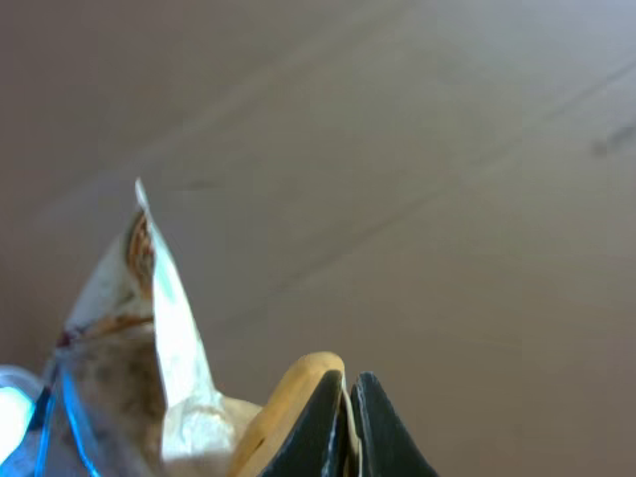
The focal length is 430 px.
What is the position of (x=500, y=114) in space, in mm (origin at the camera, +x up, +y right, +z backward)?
(93, 137, -313)

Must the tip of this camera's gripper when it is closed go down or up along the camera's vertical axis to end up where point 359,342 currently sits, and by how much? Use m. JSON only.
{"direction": "down", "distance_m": 0.050}

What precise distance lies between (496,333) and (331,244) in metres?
0.166

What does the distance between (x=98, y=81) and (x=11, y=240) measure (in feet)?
0.400

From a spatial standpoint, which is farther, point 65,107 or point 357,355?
point 357,355

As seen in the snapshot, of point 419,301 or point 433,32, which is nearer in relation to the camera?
point 433,32

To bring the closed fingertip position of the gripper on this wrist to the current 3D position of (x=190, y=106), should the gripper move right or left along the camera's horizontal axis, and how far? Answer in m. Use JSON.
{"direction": "left", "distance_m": 0.091}

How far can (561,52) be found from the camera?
30.6 cm

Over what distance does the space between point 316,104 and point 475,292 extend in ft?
0.646

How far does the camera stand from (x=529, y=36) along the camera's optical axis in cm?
30.1

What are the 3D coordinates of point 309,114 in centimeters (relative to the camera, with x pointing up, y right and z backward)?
(8.6, -0.5, -30.0)

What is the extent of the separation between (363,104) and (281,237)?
113 millimetres

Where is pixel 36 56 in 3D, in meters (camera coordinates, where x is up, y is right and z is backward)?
(0.112, -0.173, -0.275)

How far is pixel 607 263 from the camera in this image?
13.90 inches

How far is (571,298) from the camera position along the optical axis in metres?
0.358

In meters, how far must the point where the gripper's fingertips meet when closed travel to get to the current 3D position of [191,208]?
0.240

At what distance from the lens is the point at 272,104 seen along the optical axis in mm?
296

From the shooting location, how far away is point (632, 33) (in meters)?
0.307

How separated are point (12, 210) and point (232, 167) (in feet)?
0.476

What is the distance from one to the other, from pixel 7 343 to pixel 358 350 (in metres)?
0.255

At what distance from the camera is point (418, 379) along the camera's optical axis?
364mm

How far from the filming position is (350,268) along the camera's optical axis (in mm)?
332

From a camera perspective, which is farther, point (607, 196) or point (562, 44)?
point (607, 196)

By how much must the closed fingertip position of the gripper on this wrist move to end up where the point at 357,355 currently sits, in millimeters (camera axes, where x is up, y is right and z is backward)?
(-62, 26, -257)

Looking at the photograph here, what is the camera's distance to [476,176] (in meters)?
0.324
